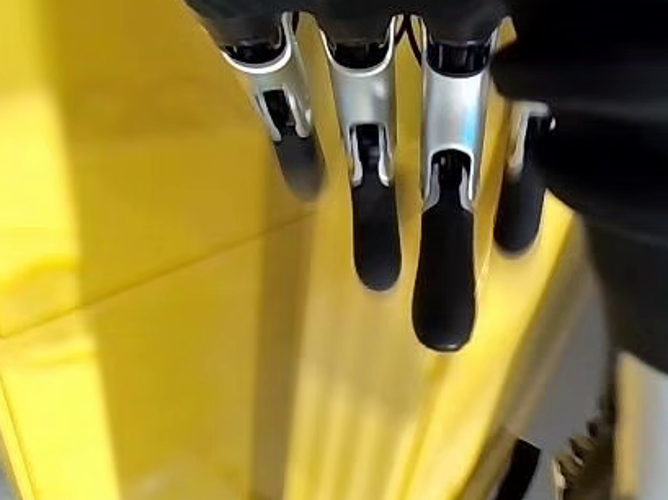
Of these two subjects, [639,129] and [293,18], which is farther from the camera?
[293,18]

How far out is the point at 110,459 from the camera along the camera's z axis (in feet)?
2.098

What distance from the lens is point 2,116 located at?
0.415 m

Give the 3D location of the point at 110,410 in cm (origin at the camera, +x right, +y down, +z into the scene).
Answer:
(-24.6, 18.0, 60.8)

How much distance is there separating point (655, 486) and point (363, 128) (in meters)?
0.110

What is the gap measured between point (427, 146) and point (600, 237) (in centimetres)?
7.2

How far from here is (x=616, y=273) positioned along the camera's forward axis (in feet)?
0.236

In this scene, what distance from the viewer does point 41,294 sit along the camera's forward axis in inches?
19.30

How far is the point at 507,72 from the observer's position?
0.210ft

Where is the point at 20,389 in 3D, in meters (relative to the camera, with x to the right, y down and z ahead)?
(-0.287, 0.130, 0.516)

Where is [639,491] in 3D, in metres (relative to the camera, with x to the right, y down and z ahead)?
(0.069, 0.055, 0.108)

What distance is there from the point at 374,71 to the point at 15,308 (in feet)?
1.505

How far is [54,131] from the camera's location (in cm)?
44.4

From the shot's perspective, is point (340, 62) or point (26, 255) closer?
point (340, 62)

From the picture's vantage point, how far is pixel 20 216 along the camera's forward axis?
0.452 m

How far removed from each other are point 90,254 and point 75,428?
20.6 cm

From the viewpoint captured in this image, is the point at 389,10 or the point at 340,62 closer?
the point at 389,10

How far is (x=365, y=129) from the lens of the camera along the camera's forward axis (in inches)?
5.50

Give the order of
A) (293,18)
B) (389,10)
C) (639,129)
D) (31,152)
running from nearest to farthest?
1. (639,129)
2. (389,10)
3. (293,18)
4. (31,152)

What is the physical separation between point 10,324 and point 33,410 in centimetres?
10.6

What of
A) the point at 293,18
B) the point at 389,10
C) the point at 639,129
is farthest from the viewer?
the point at 293,18

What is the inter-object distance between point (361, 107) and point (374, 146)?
1.3cm

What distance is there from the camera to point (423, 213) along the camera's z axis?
14.4cm
